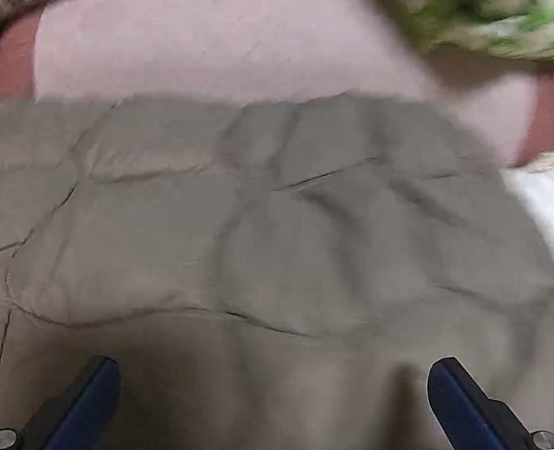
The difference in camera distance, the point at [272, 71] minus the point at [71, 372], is 27 centimetres.
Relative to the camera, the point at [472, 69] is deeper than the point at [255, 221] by 22 centimetres.
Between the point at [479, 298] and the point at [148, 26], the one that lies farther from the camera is the point at [148, 26].
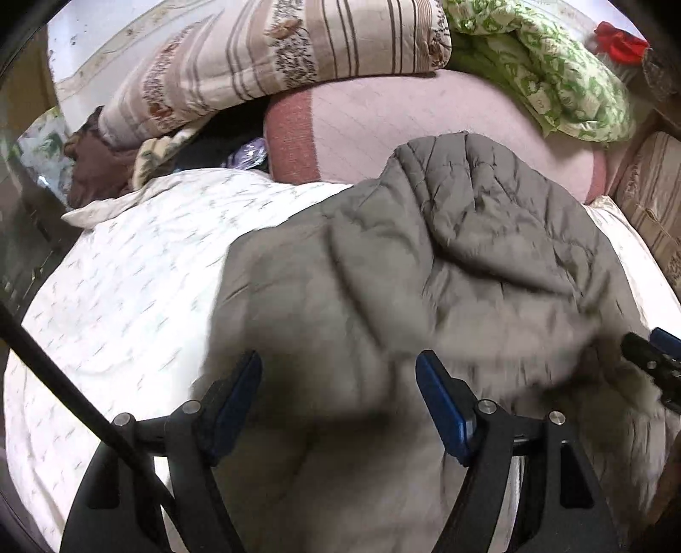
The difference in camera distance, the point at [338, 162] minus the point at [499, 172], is 23 centimetres.
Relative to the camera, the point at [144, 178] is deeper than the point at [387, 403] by 27 centimetres.
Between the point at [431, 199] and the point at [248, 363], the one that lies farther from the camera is the point at [431, 199].
